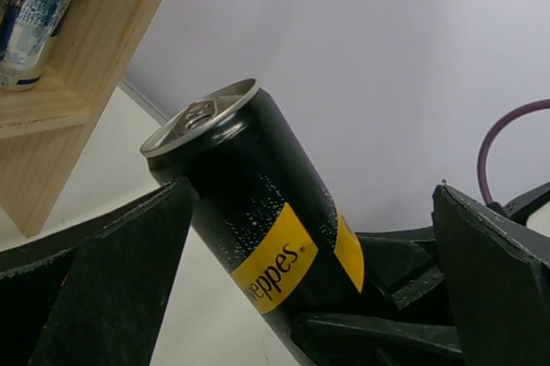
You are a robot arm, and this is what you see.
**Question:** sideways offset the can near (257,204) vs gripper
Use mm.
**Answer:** 20 mm to the left

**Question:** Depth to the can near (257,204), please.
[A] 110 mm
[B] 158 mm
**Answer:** B

